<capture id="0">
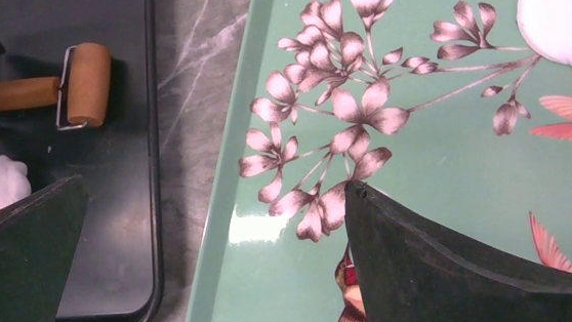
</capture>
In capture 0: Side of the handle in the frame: left.
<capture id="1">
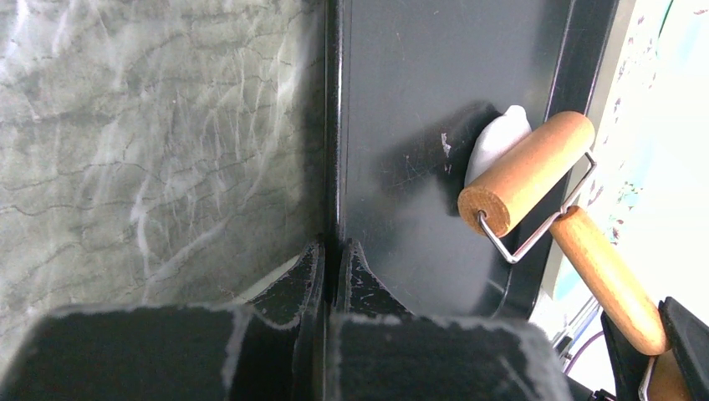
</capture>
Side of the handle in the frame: right.
